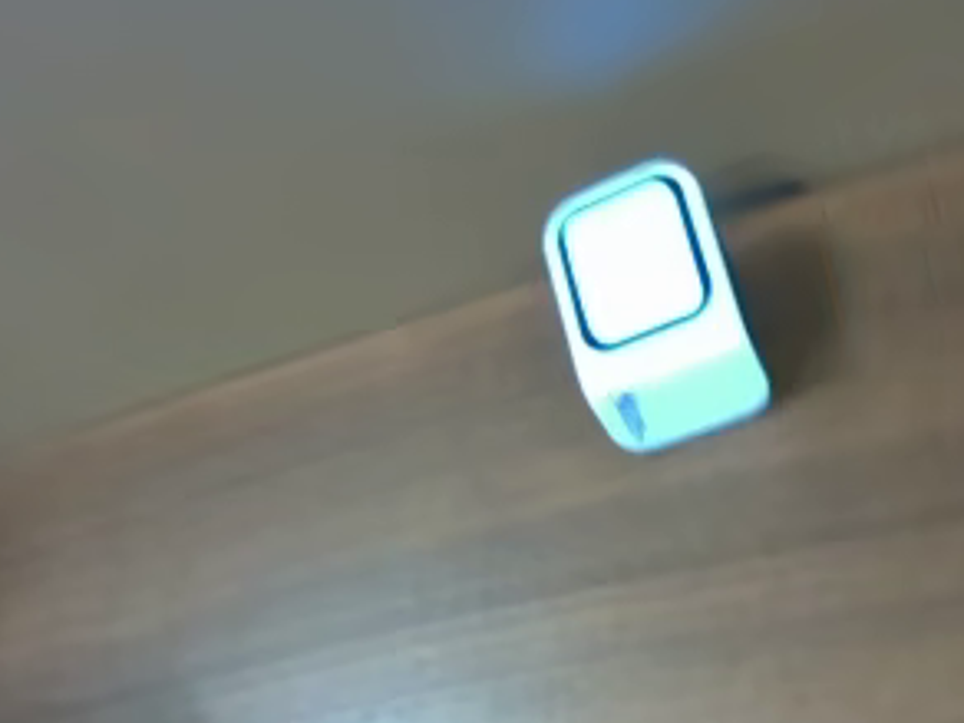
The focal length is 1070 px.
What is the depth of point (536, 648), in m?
0.56
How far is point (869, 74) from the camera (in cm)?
56.5
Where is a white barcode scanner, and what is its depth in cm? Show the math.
Pixel: (655, 331)
Edge pixels: (603, 181), (693, 436)
Size in the image = sqrt((693 - 603)**2 + (436 - 181)**2) = 270 px
Real size ~ 14.4 cm
Depth = focal length * real size / size in the image = 1070 * 14.4 / 270 = 57.1 cm
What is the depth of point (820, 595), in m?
0.51
